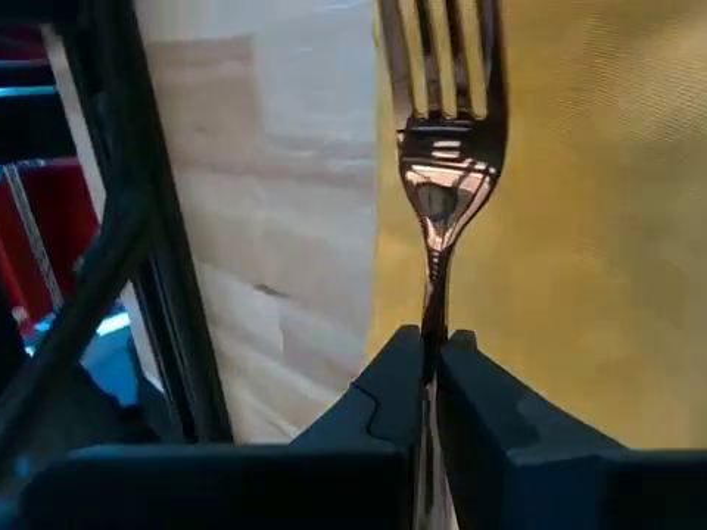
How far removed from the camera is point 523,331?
0.14 metres

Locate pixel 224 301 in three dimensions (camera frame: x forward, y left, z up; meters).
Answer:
(0.313, 0.083, -0.023)

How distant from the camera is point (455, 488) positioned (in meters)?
0.08

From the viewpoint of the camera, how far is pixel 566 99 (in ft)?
0.35

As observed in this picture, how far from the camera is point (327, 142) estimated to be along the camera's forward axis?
181mm

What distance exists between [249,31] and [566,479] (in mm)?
201

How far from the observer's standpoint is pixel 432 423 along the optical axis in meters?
0.09

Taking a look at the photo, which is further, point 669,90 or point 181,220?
point 181,220

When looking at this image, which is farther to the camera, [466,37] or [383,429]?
[466,37]

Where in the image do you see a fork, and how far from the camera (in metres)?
(438, 140), 0.100 metres

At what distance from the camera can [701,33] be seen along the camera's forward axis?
8.5 cm

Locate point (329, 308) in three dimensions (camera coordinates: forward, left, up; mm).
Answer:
(220, 11, -20)

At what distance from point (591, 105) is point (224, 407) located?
0.36 metres

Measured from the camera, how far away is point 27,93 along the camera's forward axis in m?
0.54

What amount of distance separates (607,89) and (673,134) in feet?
0.06

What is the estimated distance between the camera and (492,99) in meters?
0.10

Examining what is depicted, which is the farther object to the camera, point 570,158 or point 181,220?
point 181,220

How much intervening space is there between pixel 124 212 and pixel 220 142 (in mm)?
111
